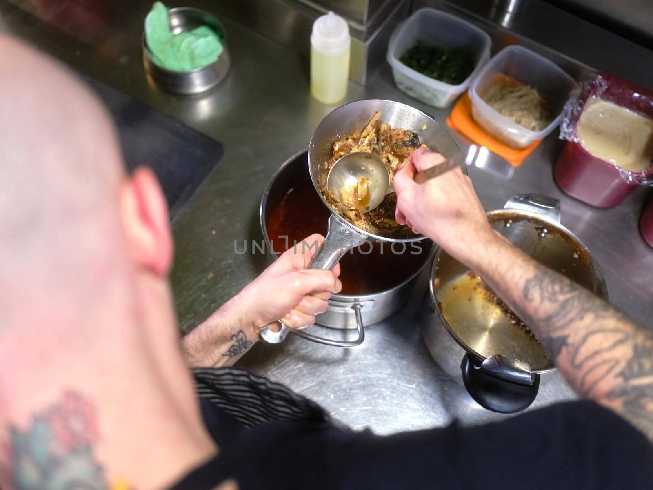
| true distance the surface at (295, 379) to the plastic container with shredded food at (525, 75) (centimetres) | 62.6 |
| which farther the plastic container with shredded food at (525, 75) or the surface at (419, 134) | plastic container with shredded food at (525, 75) |
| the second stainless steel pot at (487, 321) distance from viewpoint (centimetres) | 95.1 |
